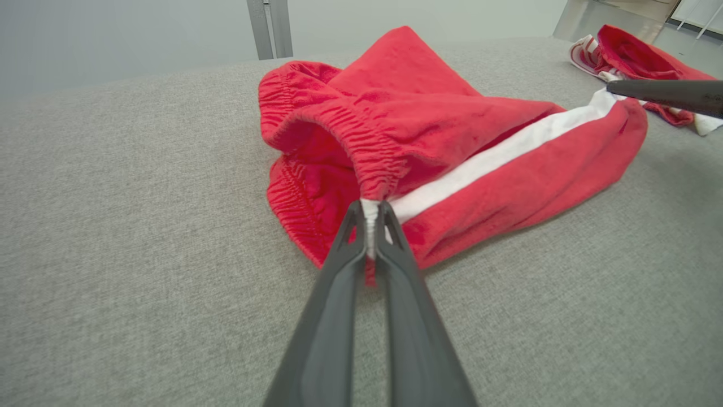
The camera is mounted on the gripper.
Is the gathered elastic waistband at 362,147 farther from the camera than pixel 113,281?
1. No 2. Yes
1.
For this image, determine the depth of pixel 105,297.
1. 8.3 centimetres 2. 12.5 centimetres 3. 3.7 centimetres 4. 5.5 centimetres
2.
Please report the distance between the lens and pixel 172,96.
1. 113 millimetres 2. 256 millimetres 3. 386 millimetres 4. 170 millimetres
2.
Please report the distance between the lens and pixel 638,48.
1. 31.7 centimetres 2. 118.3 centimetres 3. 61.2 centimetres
1.
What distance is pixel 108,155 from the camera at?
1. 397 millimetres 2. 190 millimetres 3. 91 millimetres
2.
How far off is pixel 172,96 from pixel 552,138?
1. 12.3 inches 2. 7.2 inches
1.
